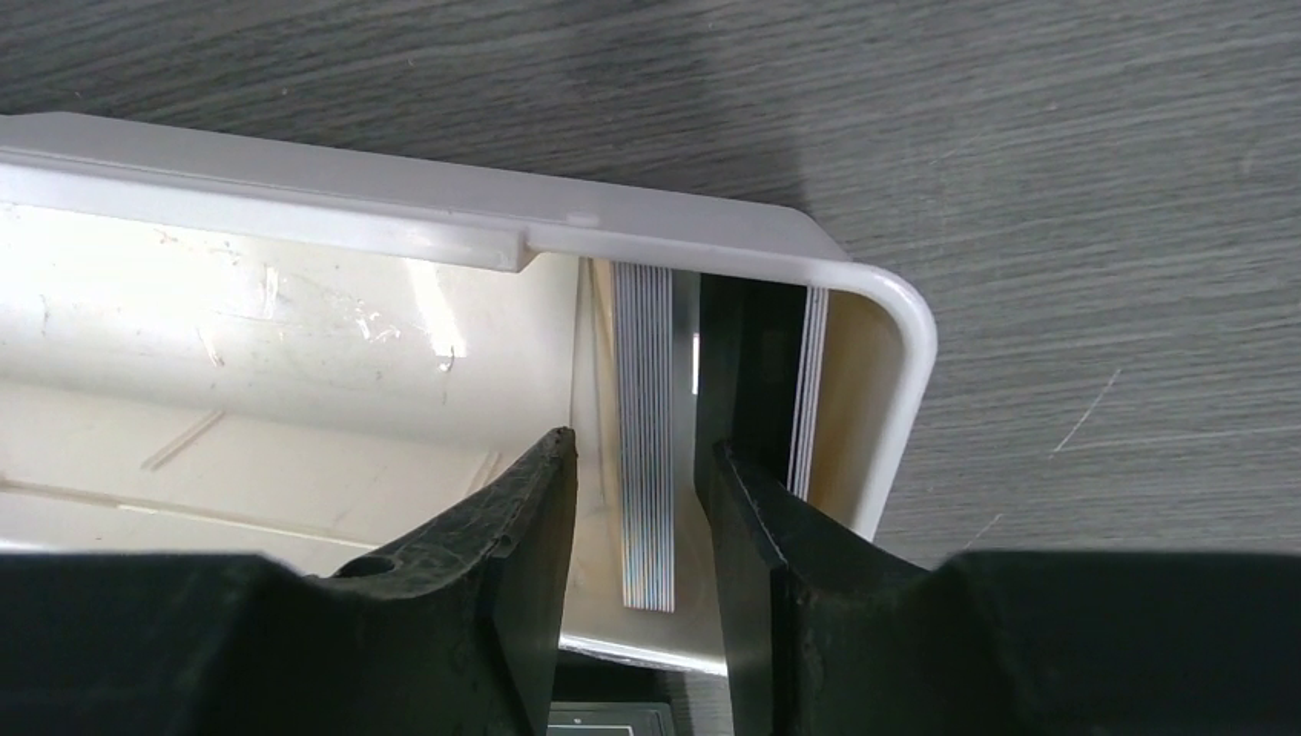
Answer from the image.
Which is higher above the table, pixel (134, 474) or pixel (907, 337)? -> Pixel (907, 337) is higher.
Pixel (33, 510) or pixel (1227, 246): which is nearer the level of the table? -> It's pixel (1227, 246).
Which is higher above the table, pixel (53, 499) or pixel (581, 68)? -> Pixel (53, 499) is higher.
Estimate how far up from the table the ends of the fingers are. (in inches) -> The tips are 1.5 in up.
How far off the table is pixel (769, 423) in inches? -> It's 2.0 in up.
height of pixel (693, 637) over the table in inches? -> Its height is 2.3 in.
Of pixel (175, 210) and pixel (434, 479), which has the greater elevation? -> It's pixel (175, 210).
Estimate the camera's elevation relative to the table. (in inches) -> The camera is at 6.4 in.
